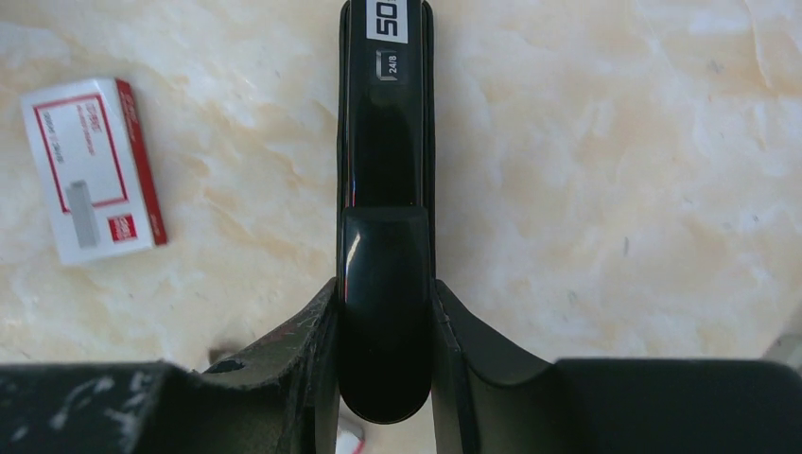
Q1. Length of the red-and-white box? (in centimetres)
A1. about 6.8 centimetres

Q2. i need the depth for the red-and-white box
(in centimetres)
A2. about 15.8 centimetres

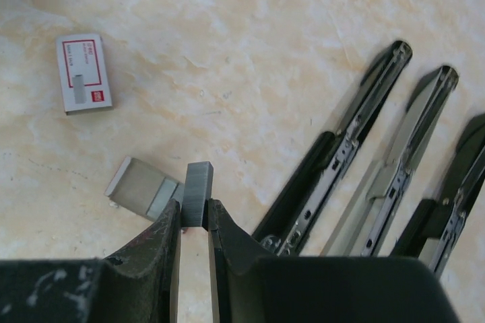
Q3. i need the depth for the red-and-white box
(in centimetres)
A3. about 24.7 centimetres

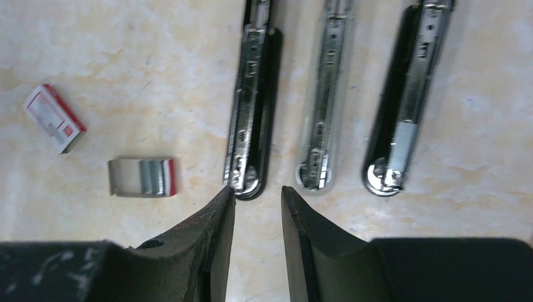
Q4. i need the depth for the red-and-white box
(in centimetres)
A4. about 29.3 centimetres

